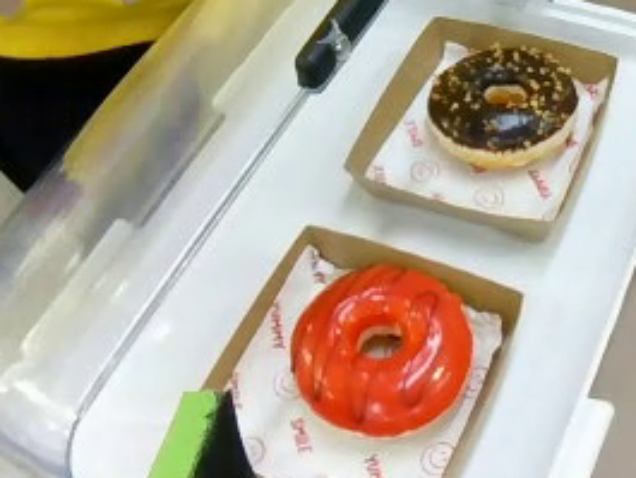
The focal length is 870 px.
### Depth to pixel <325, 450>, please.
43.9 centimeters

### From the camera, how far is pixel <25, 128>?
71.5 centimeters

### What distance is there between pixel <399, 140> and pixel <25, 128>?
35.0 centimeters

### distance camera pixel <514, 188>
51.2 centimeters

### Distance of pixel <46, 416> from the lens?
27.9 centimeters

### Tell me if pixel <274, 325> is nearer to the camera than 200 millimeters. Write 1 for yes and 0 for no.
0

